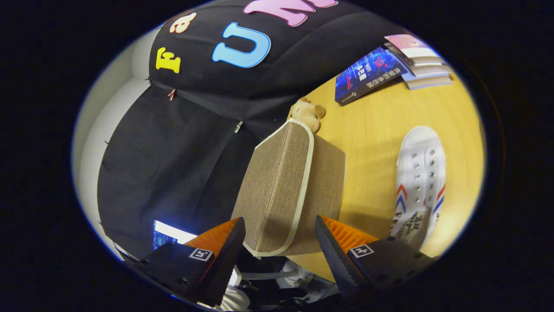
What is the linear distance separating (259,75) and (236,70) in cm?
16.2

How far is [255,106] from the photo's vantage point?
1005 mm

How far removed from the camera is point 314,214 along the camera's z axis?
23.4cm

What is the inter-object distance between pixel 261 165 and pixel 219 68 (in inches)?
34.40

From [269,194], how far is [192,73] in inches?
45.79

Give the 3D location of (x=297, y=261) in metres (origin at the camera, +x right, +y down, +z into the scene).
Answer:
(0.046, 0.310, 0.294)

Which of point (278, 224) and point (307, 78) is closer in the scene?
point (278, 224)

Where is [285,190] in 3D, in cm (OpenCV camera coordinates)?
(0.6, 5.0, 21.0)

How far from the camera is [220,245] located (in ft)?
0.265

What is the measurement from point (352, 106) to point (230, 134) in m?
0.940

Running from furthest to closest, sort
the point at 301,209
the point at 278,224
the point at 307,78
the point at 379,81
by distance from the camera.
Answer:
the point at 307,78 > the point at 379,81 > the point at 301,209 > the point at 278,224

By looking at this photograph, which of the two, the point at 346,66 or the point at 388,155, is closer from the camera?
the point at 388,155

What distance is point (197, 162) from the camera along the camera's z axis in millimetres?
918

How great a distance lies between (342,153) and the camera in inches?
12.56

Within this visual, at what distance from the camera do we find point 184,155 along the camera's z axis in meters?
0.890

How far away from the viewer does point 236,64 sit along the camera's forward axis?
2.063 ft

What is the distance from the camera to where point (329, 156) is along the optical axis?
288 millimetres
